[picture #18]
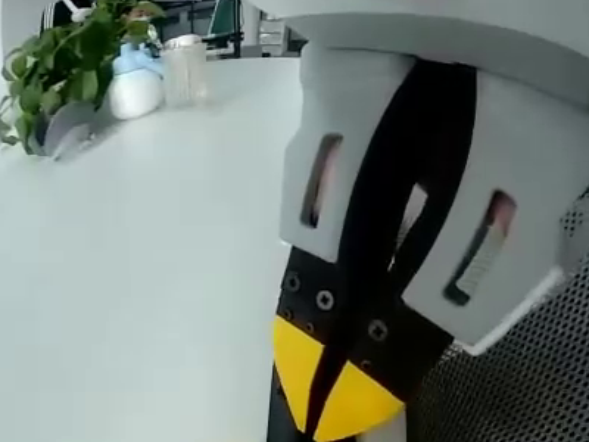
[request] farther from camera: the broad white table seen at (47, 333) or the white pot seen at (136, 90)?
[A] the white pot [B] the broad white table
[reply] [A]
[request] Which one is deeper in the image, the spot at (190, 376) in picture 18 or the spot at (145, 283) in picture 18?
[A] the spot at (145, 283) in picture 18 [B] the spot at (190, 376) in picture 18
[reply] [A]
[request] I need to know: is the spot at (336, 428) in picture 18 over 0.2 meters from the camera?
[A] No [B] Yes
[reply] [A]
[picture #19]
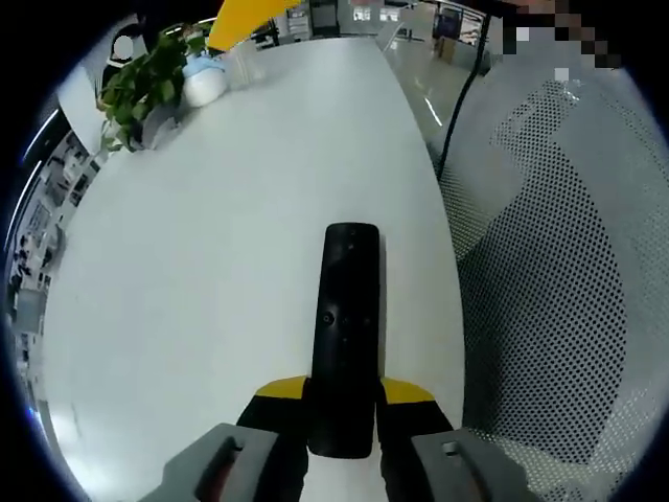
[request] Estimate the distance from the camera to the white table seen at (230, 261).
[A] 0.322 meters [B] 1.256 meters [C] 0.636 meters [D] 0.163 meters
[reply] [D]
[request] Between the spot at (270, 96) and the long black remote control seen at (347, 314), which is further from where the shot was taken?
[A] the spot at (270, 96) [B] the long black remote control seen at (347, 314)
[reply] [A]
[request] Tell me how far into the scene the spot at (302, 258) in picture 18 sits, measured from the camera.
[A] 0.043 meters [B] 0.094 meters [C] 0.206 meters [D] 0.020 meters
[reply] [B]
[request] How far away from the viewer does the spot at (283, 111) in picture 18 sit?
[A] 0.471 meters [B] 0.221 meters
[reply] [A]
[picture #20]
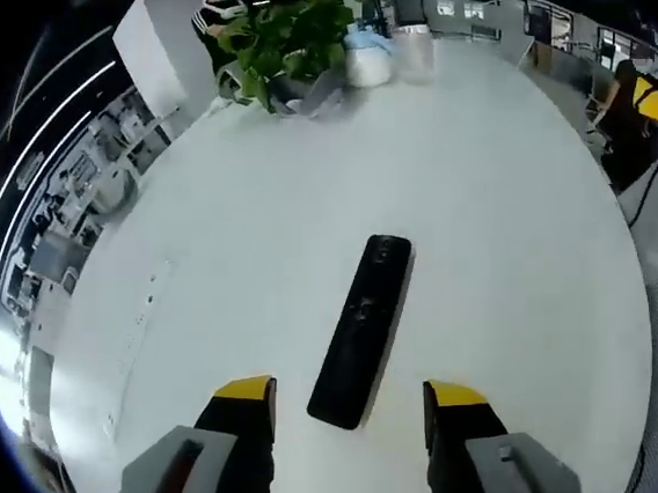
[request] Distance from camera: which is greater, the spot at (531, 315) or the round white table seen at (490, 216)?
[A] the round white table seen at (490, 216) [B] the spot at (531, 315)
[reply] [A]
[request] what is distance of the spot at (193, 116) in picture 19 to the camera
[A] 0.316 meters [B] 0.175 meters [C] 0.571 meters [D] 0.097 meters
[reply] [A]
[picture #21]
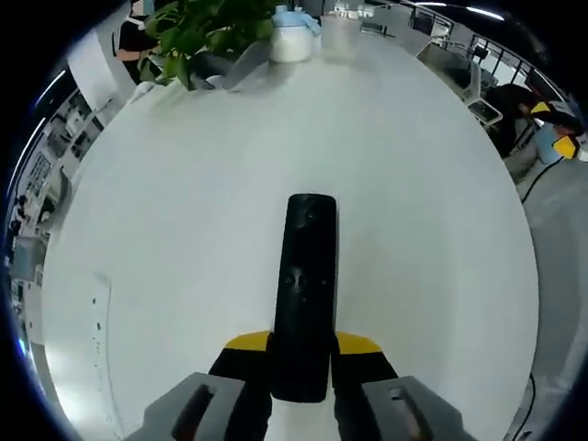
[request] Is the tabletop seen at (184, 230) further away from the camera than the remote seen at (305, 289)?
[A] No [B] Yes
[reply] [B]
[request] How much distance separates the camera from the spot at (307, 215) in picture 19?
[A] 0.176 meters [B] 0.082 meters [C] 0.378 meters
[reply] [A]
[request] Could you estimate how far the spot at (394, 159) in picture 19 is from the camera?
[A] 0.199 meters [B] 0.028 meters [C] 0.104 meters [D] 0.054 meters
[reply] [A]
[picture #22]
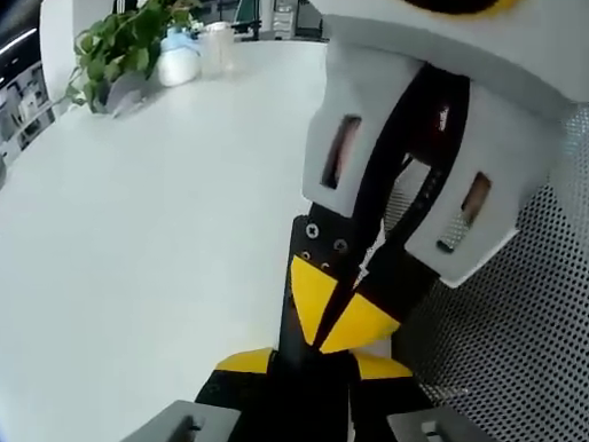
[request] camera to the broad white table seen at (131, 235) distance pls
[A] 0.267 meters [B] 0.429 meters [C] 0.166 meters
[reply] [C]
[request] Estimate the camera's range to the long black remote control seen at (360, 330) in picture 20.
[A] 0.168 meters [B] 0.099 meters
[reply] [A]
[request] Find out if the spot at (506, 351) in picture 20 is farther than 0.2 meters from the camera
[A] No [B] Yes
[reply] [A]
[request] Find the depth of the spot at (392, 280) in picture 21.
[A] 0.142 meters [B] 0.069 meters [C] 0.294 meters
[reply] [A]
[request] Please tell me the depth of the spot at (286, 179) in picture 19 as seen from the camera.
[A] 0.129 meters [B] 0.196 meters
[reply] [B]
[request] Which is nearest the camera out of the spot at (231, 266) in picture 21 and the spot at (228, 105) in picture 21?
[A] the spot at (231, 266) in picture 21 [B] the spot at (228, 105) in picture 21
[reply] [A]
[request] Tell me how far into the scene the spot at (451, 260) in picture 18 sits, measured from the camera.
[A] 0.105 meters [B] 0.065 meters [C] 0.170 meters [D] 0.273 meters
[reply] [B]
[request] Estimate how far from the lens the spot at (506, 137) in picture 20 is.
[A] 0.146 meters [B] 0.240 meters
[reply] [B]
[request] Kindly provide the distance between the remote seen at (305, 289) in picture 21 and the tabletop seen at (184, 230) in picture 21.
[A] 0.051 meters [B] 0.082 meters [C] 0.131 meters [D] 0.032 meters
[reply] [C]
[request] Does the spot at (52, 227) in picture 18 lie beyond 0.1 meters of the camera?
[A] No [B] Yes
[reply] [B]
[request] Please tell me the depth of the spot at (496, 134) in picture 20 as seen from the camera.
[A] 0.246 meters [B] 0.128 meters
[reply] [A]
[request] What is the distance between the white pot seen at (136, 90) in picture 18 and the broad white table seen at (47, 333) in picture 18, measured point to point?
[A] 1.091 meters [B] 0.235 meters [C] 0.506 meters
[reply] [C]
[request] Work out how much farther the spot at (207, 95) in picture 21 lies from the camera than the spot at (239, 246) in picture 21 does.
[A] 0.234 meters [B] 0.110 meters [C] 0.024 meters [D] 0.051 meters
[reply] [B]
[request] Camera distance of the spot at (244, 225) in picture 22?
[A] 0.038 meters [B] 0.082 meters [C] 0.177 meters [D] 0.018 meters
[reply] [C]
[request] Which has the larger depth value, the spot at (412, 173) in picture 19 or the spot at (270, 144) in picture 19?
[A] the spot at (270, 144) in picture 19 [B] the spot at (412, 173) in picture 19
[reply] [A]
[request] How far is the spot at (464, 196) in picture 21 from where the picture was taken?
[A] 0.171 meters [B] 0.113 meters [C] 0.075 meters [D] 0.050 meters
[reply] [A]
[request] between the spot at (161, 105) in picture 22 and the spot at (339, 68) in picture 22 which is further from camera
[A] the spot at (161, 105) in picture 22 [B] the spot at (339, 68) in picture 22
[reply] [A]
